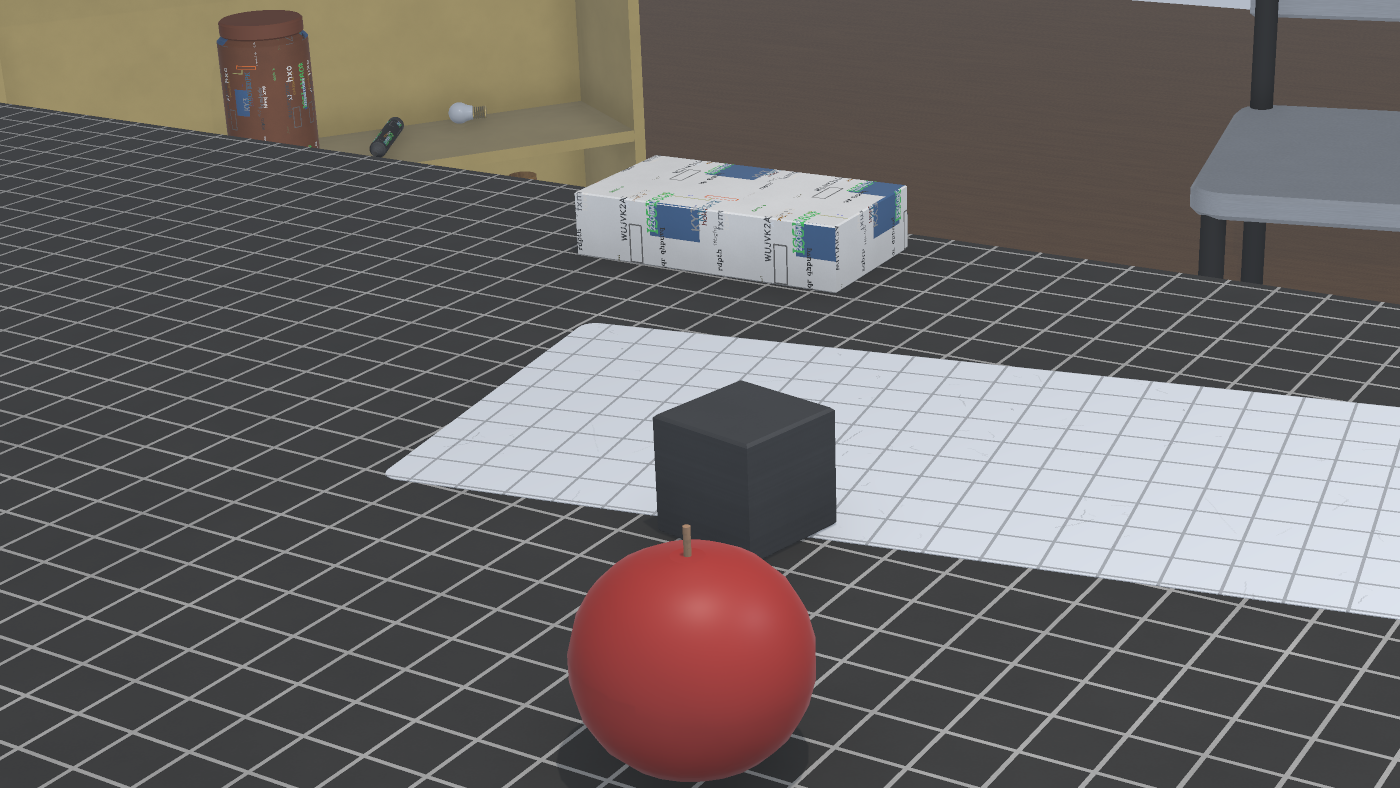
Input: Compute the norm of the vector from the block near <746, 468> to the box near <743, 222>.
a. 22.4 centimetres
b. 14.1 centimetres
c. 35.5 centimetres
Output: c.
Input: I'd like the distance from the camera to the block near <746, 468>.
a. 145.2 centimetres
b. 84.0 centimetres
Output: b.
Input: How much more remote from the camera is pixel <289, 393> than pixel <691, 574>?
a. 51.8 centimetres
b. 36.6 centimetres
c. 73.4 centimetres
Output: b.
Input: How far is the box near <743, 222> from me, looking through this camera?
a. 47.0 centimetres
b. 117.4 centimetres
c. 74.3 centimetres
d. 29.7 centimetres
Output: b.
Input: Where along the depth axis is pixel <768, 377>, counting from the camera?
a. 104.7 centimetres
b. 209.7 centimetres
Output: a.
